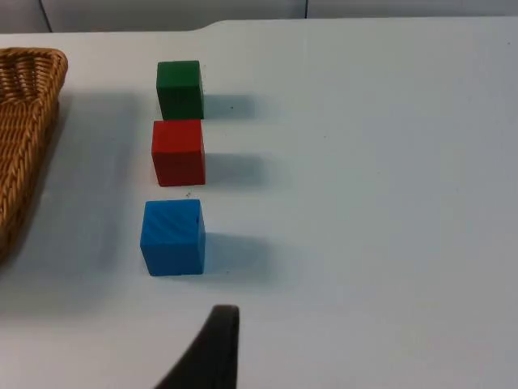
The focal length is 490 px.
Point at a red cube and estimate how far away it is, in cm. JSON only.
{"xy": [178, 151], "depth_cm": 49.1}
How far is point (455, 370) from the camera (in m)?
0.390
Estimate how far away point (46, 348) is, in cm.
40.8
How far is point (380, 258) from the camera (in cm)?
46.2
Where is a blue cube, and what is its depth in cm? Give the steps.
Position in the image: (173, 237)
Edge pixels: (172, 200), (172, 275)
Size in the image = 275 − 200 = 75 px
Actual size ≈ 6.8 cm
Distance from the camera = focal length × actual size ÷ size in the image = 490 × 6.8 ÷ 75 = 44.4 cm
